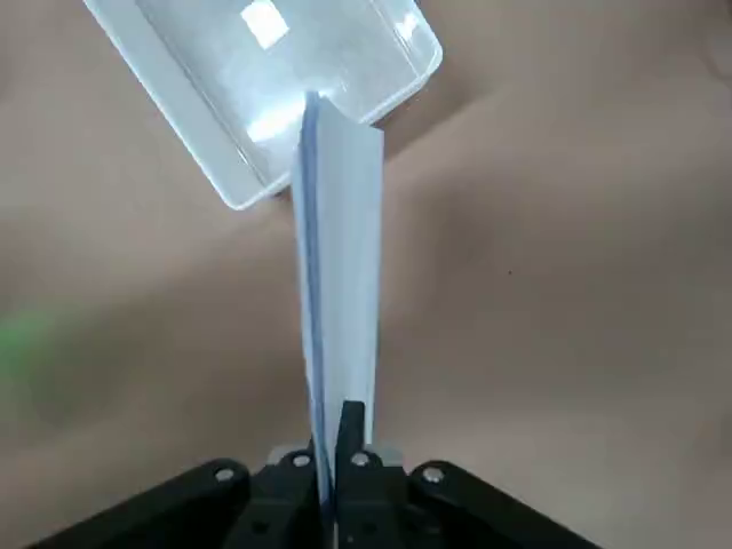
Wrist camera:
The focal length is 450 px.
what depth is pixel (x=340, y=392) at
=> ~5.7 inches
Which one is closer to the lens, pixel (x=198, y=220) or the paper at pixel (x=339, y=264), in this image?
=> the paper at pixel (x=339, y=264)
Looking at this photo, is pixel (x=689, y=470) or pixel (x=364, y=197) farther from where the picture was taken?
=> pixel (x=689, y=470)
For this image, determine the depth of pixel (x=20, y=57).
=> ~20.2 inches
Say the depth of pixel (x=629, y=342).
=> ~20.3 inches
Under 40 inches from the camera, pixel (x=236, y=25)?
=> yes
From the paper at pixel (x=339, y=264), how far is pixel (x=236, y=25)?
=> ~18.1 inches
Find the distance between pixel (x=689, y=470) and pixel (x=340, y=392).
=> ~23.7 inches
